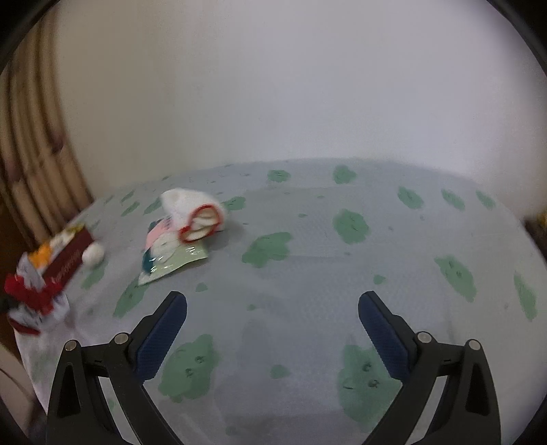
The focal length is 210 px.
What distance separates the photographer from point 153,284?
211 millimetres

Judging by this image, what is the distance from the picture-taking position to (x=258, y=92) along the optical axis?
36.5 centimetres

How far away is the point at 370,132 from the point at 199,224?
1.196 ft

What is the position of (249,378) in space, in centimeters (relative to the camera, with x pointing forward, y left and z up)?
(12.1, 1.6, -10.3)

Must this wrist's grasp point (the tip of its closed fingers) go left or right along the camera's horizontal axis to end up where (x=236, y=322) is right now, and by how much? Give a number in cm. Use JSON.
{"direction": "left", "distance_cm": 3.1}

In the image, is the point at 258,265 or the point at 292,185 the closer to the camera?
the point at 258,265

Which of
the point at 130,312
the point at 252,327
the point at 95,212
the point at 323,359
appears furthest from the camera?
the point at 95,212

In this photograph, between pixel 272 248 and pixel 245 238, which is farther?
pixel 245 238

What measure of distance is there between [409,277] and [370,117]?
325 mm

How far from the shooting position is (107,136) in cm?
50.8

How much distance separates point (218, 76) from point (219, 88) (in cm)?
3.0

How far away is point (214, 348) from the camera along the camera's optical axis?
0.471ft

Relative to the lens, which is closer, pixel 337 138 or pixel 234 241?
pixel 234 241

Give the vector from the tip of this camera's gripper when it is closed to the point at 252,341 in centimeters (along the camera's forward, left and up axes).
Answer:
(1.8, 1.6, -4.8)

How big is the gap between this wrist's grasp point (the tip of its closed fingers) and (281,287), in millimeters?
60

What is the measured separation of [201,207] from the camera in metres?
0.220

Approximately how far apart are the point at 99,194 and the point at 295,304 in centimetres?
101.2

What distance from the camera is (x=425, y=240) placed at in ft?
0.641

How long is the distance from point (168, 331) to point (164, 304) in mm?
15

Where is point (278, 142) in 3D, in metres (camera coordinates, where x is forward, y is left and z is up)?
(0.429, -0.013, 0.195)

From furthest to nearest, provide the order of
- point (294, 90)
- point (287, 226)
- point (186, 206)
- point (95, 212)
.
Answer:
point (95, 212) → point (294, 90) → point (287, 226) → point (186, 206)

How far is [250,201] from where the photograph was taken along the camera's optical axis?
13.04 inches

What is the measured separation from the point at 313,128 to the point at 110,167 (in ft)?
2.380

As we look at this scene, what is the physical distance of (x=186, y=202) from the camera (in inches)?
9.42

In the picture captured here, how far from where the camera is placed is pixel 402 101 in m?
0.292

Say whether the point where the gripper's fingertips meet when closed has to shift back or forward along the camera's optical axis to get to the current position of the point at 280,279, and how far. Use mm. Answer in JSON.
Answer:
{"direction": "forward", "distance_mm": 65}

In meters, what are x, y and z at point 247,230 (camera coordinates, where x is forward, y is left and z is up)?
(0.268, 0.032, 0.002)
